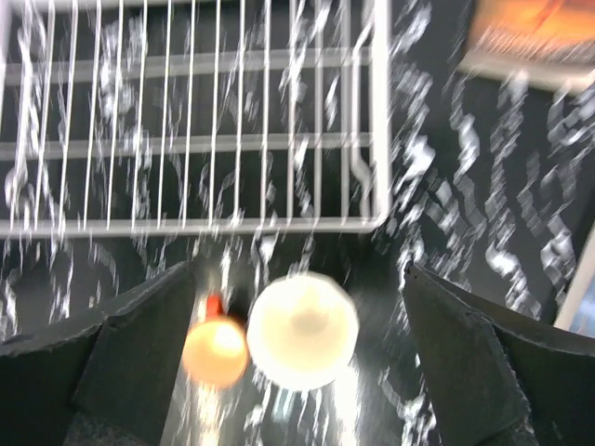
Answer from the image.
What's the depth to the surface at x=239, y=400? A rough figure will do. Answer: About 38 cm.
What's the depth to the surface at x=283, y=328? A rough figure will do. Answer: About 29 cm.
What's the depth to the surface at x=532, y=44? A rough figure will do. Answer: About 37 cm.
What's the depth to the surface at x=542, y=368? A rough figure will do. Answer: About 6 cm.
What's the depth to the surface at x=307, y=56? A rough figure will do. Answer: About 41 cm.
